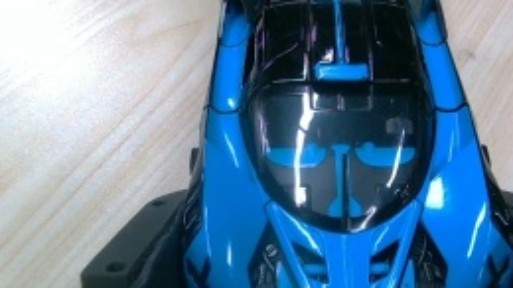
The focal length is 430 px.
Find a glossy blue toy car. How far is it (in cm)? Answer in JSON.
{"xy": [348, 251], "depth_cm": 8.5}
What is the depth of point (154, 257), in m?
0.067
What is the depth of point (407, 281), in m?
0.084
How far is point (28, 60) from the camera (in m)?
0.143
